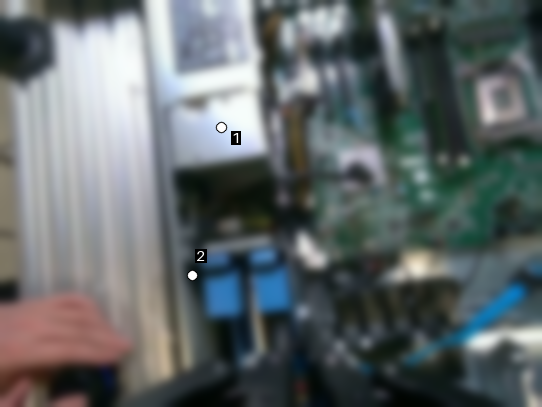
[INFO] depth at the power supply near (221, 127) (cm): 21.7
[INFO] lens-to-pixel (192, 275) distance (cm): 21.9
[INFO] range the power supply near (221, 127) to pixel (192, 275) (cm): 9.8
